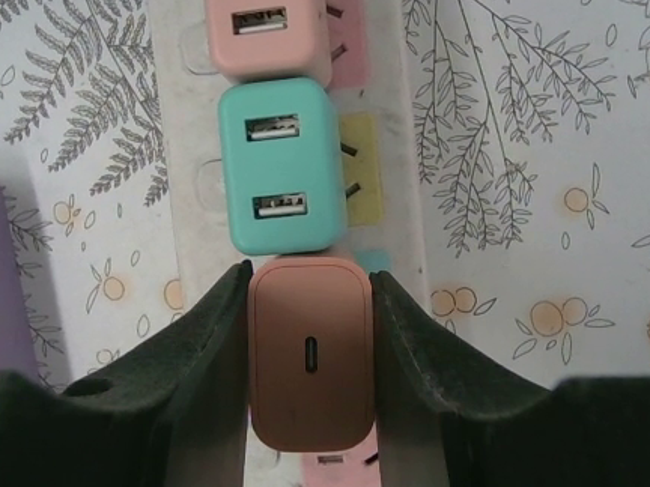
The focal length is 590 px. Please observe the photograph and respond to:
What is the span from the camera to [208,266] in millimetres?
178

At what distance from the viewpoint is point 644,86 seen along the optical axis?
0.651 feet

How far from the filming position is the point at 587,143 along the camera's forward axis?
202 millimetres

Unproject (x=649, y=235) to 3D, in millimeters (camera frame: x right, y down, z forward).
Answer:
(113, -3, 205)

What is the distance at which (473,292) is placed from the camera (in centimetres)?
21.2

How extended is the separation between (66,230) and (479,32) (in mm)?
165

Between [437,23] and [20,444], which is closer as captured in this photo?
[20,444]

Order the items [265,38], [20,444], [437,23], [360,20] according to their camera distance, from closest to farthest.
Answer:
[20,444]
[265,38]
[360,20]
[437,23]

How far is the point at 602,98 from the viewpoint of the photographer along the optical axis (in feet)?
0.656

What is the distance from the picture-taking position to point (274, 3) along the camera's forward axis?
130 mm

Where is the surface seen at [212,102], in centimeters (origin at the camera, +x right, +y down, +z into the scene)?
(-3.4, -4.3, 17.6)

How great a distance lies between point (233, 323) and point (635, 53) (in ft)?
0.568

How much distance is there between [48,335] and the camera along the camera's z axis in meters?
0.225

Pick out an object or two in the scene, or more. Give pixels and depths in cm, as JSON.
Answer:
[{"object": "teal adapter", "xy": [277, 167], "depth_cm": 13.1}, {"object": "brown-pink plug", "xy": [310, 367], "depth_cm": 12.3}]

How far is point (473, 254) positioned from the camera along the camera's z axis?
8.27 inches

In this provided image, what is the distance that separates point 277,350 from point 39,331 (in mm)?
168

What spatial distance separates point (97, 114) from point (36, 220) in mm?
46

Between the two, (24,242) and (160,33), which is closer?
(160,33)
